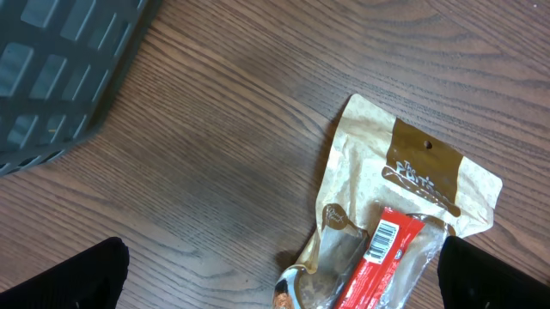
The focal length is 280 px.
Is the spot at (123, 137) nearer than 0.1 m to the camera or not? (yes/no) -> no
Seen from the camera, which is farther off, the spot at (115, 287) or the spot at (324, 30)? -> the spot at (324, 30)
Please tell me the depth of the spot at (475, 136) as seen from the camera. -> 0.242 m
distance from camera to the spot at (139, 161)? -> 0.248 m
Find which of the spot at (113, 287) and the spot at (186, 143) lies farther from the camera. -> the spot at (186, 143)
